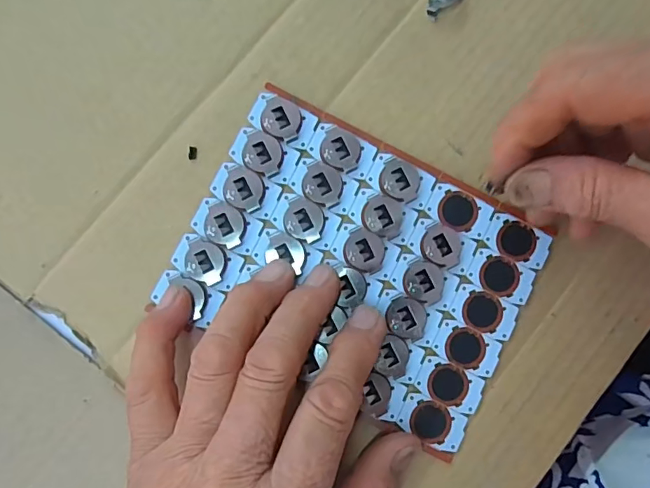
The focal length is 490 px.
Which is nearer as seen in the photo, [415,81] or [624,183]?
[624,183]

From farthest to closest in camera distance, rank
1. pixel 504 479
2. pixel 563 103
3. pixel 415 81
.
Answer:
pixel 415 81 > pixel 504 479 > pixel 563 103

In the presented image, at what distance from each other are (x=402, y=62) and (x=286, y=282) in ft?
0.389

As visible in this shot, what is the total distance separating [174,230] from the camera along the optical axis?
22.0 cm

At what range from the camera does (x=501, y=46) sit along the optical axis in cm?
23.9

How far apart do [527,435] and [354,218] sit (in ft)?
0.408

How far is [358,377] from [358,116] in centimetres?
12.0

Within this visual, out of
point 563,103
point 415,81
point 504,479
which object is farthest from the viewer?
point 415,81

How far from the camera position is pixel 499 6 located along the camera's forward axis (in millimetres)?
242

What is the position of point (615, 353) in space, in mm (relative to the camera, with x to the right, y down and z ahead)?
(134, 51, 214)

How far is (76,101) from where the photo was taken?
0.234 meters

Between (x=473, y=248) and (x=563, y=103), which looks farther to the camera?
(x=473, y=248)

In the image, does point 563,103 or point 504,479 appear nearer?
point 563,103

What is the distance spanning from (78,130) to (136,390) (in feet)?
0.407

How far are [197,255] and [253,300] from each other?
0.040 metres

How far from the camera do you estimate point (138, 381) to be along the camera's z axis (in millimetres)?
183

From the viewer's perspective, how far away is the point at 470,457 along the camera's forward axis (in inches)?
8.12

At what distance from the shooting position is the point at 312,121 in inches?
8.95

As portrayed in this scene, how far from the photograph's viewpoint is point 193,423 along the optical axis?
169 mm

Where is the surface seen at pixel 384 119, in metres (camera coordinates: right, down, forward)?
(0.028, -0.057, 0.230)

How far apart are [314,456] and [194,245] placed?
0.344 feet

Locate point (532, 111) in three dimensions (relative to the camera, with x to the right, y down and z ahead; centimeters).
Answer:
(7.1, -4.5, 16.8)

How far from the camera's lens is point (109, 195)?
0.742 feet
